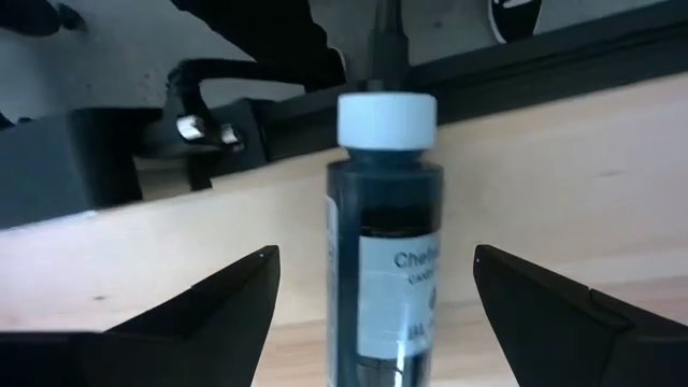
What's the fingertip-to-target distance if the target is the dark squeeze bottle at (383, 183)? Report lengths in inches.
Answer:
1.4 in.
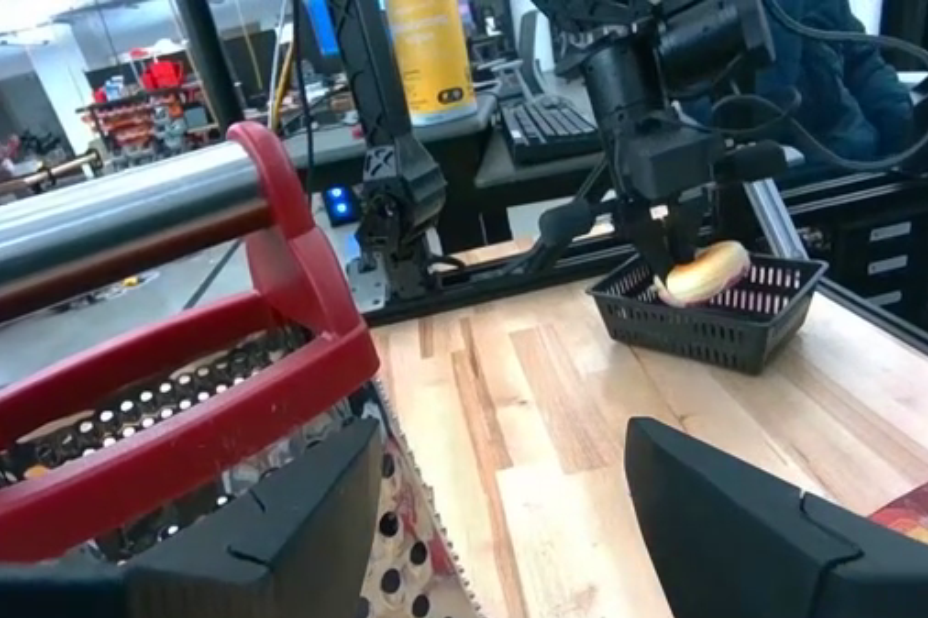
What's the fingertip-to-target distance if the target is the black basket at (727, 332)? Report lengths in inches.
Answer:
14.6 in.
